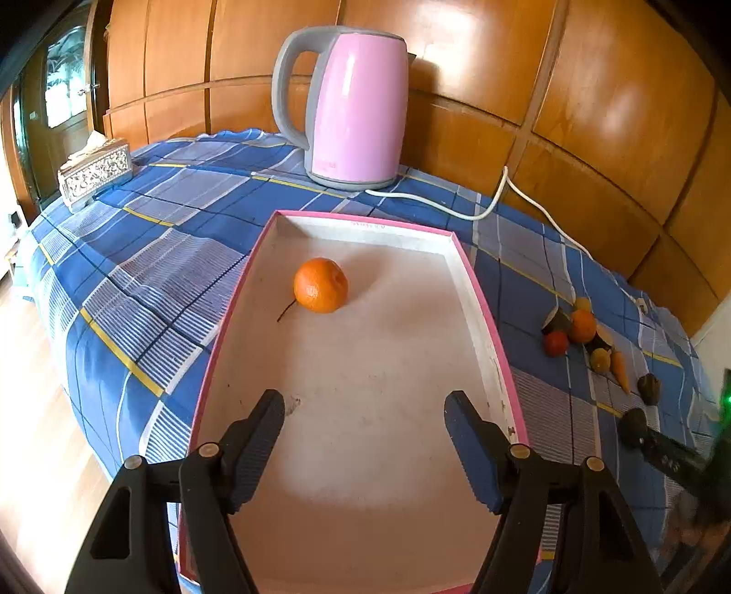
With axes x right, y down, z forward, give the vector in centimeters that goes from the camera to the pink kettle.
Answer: [-1.5, -23.5, 31.4]
